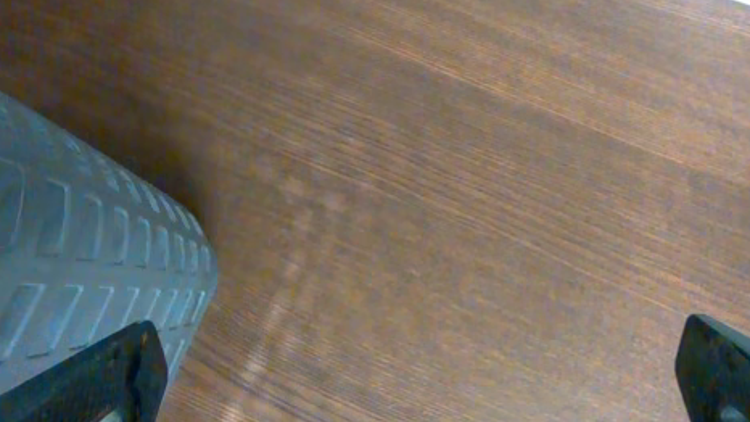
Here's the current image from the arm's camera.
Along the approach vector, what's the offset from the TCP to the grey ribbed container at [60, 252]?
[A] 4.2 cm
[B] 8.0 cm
[B] 8.0 cm

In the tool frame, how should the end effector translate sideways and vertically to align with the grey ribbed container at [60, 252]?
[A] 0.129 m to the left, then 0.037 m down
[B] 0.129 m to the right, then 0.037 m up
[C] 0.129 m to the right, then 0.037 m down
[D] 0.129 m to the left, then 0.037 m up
[A] 0.129 m to the left, then 0.037 m down

